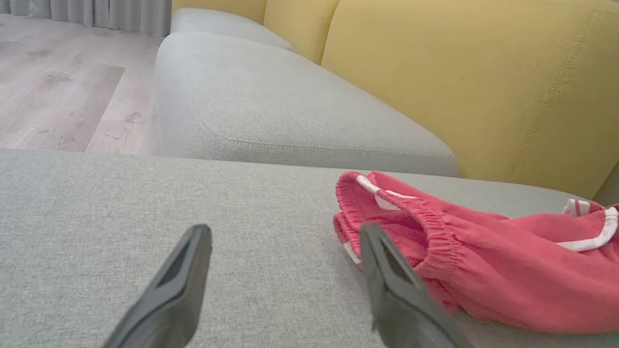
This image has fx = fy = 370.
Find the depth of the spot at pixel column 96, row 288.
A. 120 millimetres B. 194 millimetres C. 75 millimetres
B. 194 millimetres
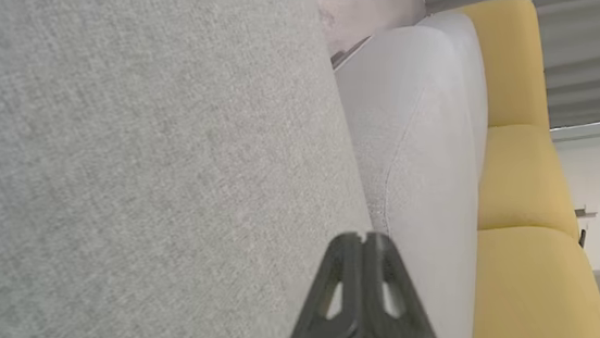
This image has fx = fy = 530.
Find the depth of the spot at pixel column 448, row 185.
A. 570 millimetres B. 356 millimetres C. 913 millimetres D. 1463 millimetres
C. 913 millimetres
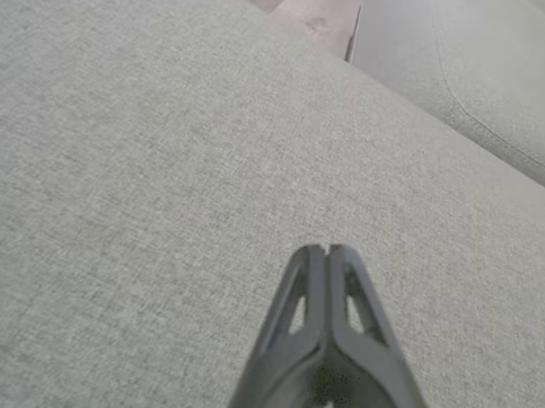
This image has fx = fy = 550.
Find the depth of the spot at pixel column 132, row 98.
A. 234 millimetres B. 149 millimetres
A. 234 millimetres
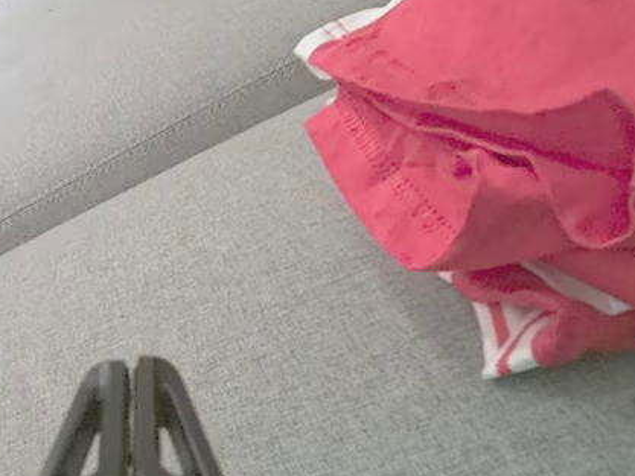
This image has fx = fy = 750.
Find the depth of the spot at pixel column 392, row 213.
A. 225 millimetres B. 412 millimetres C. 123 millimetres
A. 225 millimetres
